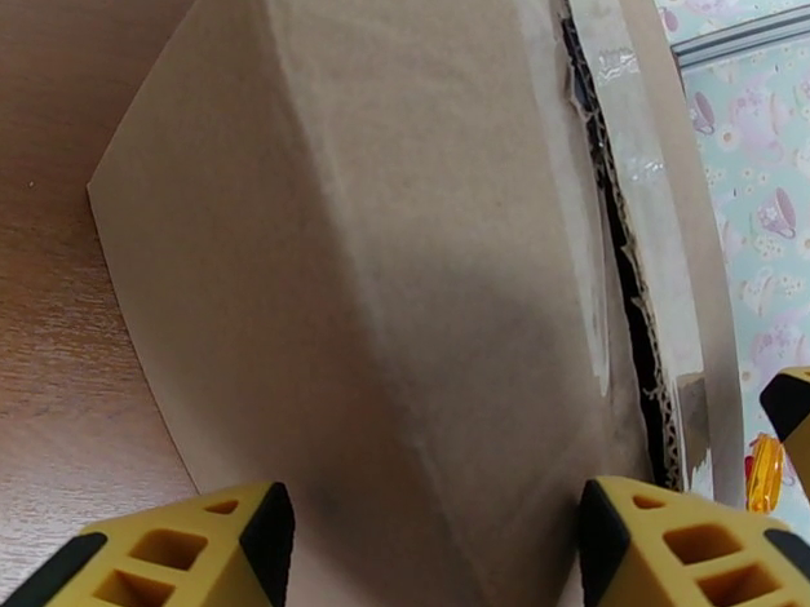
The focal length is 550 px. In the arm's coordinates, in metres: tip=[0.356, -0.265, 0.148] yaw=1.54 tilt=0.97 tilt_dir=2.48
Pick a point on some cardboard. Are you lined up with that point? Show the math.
Cardboard: pixel (348, 204)
Spot straight below the gripper: (451, 497)
Offset right in the picture: about -0.033 m
Offset up in the picture: about 0.044 m
Picture right, in the arm's axes = (cos(yaw), sin(yaw)) = (cos(1.54), sin(1.54)) = (0.031, 1.000)
Picture up, in the arm's axes = (-sin(yaw), cos(yaw)) = (-1.000, 0.031)
Move = offset right * picture right + offset up * picture up = -0.033 * (0.031, 1.000) + 0.044 * (-1.000, 0.031) = (-0.045, -0.032) m
Goal = tip + move = (0.356, -0.265) + (-0.045, -0.032) = (0.311, -0.297) m
Distance to move = sqrt((-0.045)^2 + (-0.032)^2) = 0.055 m
Lined up (within 0.02 m)? 0.055 >= 0.02, so no
